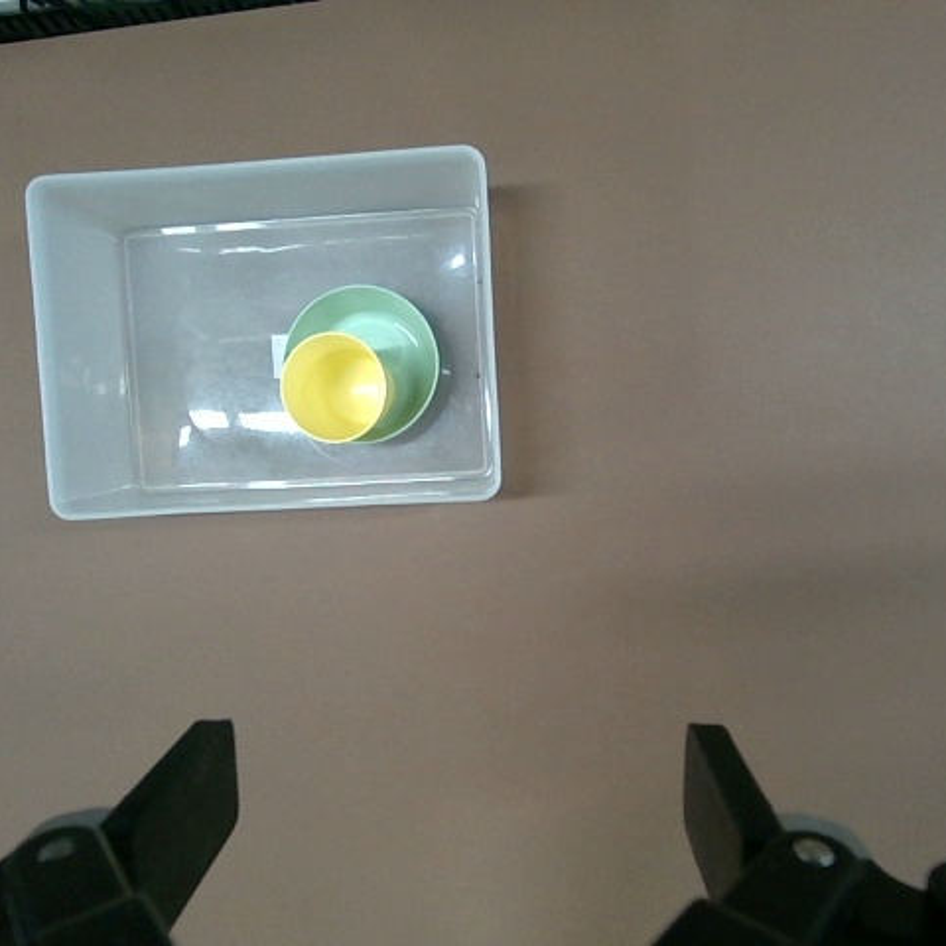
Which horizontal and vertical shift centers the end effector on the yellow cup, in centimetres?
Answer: 11.3 cm left, 9.8 cm up.
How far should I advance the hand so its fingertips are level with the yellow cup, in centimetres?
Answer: 38.3 cm.
